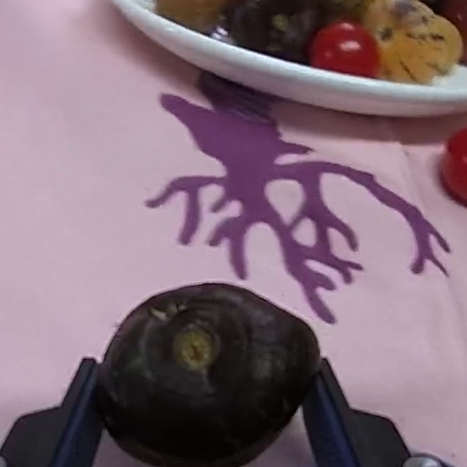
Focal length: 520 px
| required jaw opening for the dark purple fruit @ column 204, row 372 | 4.1 cm |
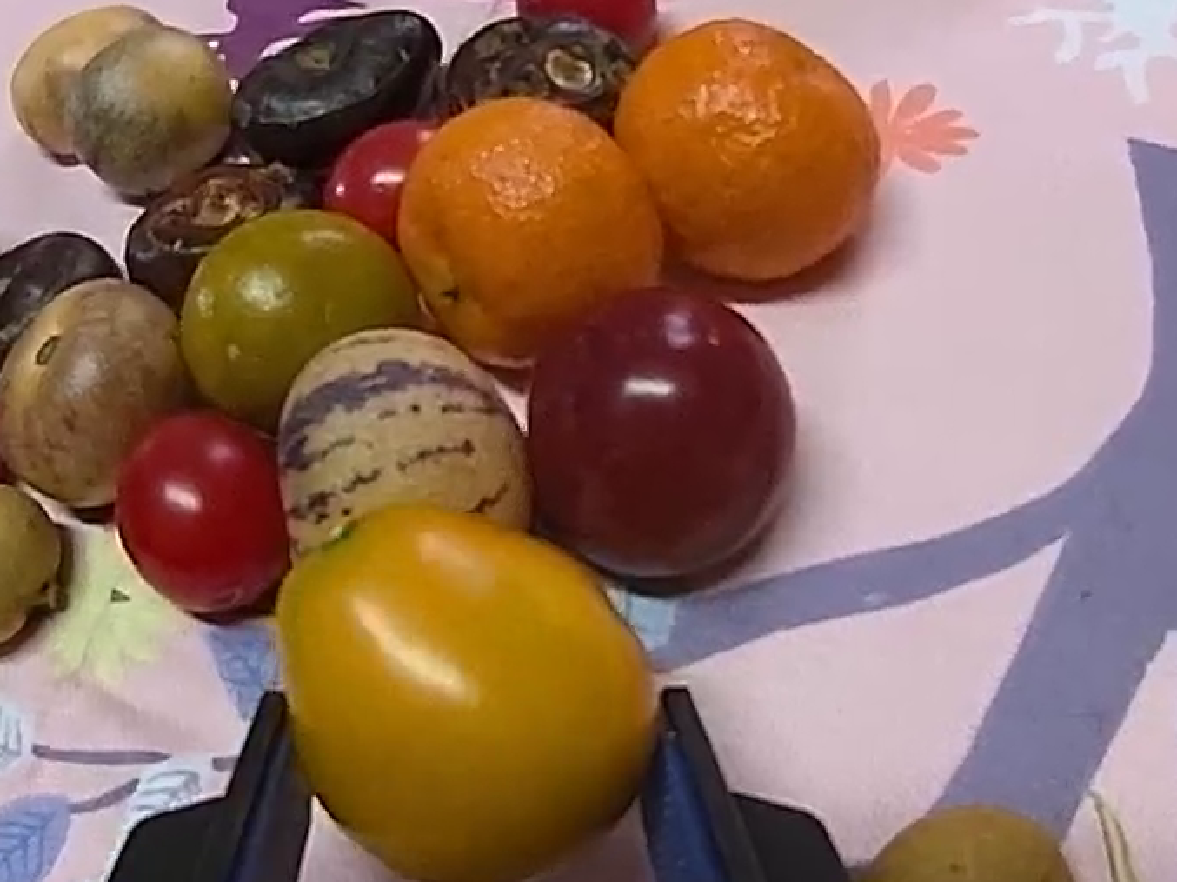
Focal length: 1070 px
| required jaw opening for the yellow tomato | 3.6 cm |
